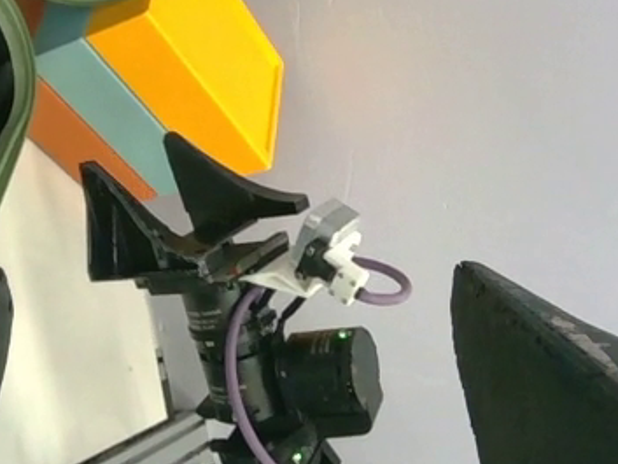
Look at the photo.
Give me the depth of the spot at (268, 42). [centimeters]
85.7cm
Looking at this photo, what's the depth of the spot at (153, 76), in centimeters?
69.2cm
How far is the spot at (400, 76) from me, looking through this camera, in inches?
33.9in
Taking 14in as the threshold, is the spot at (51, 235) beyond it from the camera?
Yes
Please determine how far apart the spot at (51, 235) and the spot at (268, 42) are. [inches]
12.8in
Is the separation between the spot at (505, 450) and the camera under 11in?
Yes
